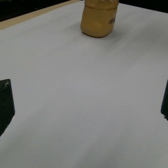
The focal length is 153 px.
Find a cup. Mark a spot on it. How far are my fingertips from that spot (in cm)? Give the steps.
Where the fingertips would meet: at (90, 86), depth ≈ 11.2 cm
Cup: at (98, 17), depth ≈ 30.7 cm
Ahead = object depth - fingertip depth = 30.7 - 11.2 = 19.5 cm
Right of the fingertips ≈ 3.3 cm
Down from the fingertips ≈ -13.8 cm
Total distance = √(ahead² + right² + down²) = √(19.5² + 3.3² + (-13.8)²) = 24.1 cm
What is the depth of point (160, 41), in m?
0.334
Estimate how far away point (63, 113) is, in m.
0.186
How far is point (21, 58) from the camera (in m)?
0.269
